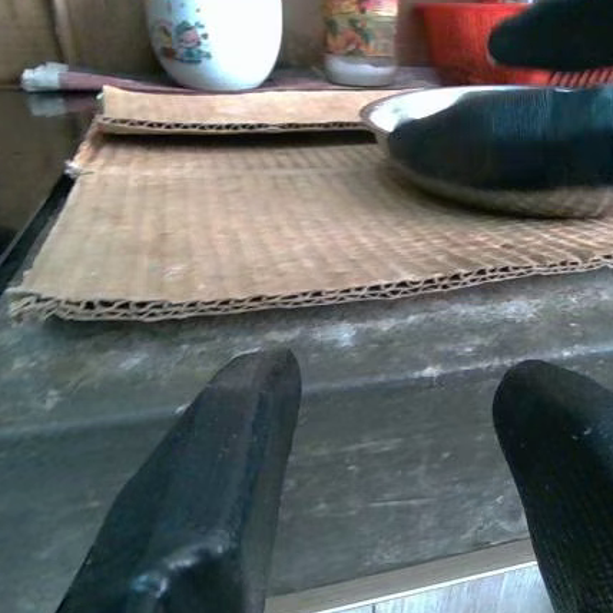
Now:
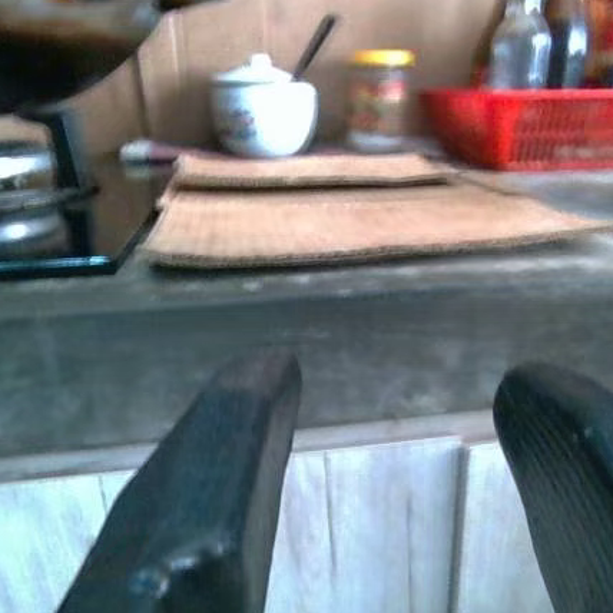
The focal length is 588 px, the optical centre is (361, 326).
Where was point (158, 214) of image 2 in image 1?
[71, 183]
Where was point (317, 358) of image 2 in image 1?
[373, 479]
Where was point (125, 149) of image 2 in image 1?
[28, 75]
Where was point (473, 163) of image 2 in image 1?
hidden
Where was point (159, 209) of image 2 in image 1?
[73, 176]
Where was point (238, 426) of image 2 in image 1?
on the gripper
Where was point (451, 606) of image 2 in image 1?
out of view
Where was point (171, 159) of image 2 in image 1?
[95, 91]
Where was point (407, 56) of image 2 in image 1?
out of view
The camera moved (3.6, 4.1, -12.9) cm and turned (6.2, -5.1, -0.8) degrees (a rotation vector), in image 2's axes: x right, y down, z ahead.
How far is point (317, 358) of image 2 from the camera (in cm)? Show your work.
Same point in image 1: (373, 479)
Lens distortion: small
Without the rotation = (373, 479) rotated by (-6.2, 5.1, 0.8) degrees = (424, 551)
Parallax in y = 551 − 358 = 193 px
Pixels from centre = 551 − 326 = 225 px
Depth = (focal length × move down − pixels from centre × move ahead) ÷ parallax = (588 × 4.1 − 225 × (-12.9)) ÷ 193 = (2410.8 − (-2902.5)) ÷ 193 = 5313.3 ÷ 193 = 27.5 cm
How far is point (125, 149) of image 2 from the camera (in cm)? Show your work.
Same point in image 1: (28, 75)
Lens distortion: small
Without the rotation = (28, 75) rotated by (-6.2, 5.1, 0.8) degrees = (108, 152)
Parallax in x = 108 − 125 = -17 px
Pixels from centre = 108 − 361 = -253 px
Depth = (focal length × move right − pixels from centre × move ahead) ÷ parallax = (588 × 3.6 − (-253) × (-12.9)) ÷ (-17) = (2116.8 − 3263.7) ÷ (-17) = -1146.9 ÷ (-17) = 67.5 cm
